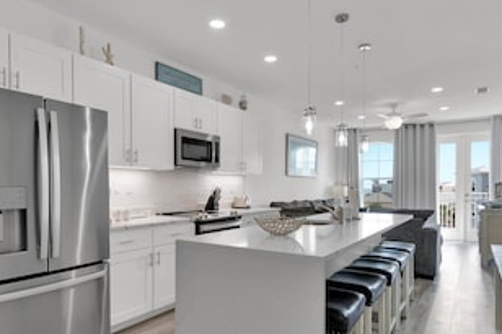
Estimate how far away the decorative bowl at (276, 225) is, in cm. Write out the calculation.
Endpoints: (255, 224), (303, 224)
Actual size: about 28.7 cm
Size in the image = 303 - 255 = 48 px
Focal length: about 370 px
Depth = focal length * actual size / size in the image = 370 * 28.7 / 48 = 221.2 cm
